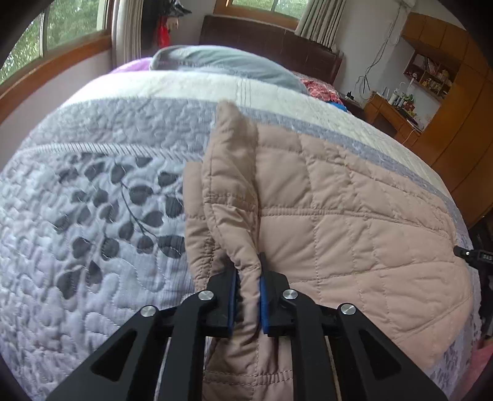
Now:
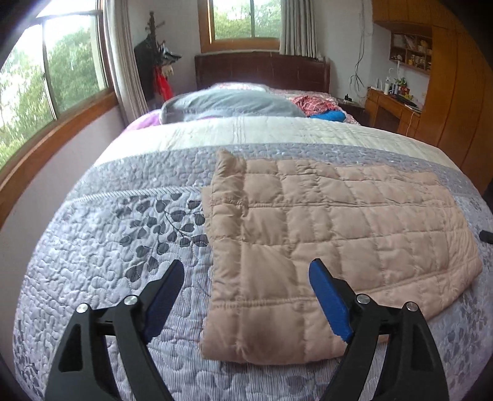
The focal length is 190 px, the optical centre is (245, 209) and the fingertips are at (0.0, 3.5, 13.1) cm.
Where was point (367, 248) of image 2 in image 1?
[411, 279]
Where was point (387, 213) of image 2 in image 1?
[419, 236]
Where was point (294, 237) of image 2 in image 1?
[325, 267]
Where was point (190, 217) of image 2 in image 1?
[158, 200]
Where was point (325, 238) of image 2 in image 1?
[366, 268]
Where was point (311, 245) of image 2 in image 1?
[348, 279]
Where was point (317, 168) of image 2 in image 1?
[347, 159]
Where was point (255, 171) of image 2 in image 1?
[271, 144]
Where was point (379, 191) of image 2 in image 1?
[410, 207]
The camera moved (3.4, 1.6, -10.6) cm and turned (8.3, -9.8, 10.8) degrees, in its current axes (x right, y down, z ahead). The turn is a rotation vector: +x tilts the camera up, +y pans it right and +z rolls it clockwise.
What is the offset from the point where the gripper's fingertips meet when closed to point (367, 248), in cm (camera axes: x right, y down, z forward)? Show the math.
Match in image 1: (411, 279)
Lens distortion: too large to triangulate
Estimated depth: about 17.7 cm
Right of the camera: about 13.6 cm
Down from the camera: about 4.3 cm
Offset = (right, down, depth) - fingertips = (13.6, 4.3, 17.7) - (0.0, 3.5, 13.1) = (13.6, 0.8, 4.6) cm
Between the fingers? no
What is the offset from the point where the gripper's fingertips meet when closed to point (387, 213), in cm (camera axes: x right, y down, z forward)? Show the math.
Match in image 1: (419, 236)
Lens distortion: too large to triangulate
Estimated depth: about 20.5 cm
Right of the camera: about 19.2 cm
Down from the camera: about 0.4 cm
Offset = (right, down, depth) - fingertips = (19.2, 0.4, 20.5) - (0.0, 3.5, 13.1) = (19.2, -3.1, 7.4) cm
Between the fingers? no
